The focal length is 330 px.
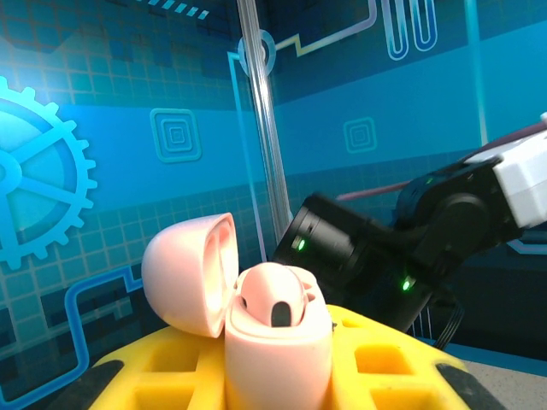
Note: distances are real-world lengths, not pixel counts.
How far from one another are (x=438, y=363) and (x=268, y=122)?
0.879 metres

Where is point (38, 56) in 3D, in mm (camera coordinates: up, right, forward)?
(241, -385, 538)

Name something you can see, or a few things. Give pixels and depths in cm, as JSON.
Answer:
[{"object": "pink charging case", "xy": [277, 341], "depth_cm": 5.4}]

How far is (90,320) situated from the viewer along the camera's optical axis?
568mm

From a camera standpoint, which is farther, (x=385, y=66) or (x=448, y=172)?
(x=385, y=66)

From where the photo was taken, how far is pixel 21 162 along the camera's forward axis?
512 mm

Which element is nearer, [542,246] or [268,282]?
[268,282]

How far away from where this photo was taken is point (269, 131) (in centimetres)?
90.5

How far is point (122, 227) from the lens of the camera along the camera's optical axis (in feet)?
2.043

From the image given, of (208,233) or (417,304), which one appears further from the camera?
(417,304)

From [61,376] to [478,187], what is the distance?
25.07 inches

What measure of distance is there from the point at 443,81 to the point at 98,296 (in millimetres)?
757

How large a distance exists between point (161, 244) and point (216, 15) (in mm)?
913

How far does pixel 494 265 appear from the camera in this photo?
25.33 inches

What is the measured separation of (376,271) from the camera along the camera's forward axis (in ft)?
0.834

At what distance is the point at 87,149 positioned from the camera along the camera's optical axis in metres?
0.586

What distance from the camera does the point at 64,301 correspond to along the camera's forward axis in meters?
0.541

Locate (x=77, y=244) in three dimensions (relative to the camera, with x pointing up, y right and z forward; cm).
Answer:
(-6.8, -33.4, 56.2)
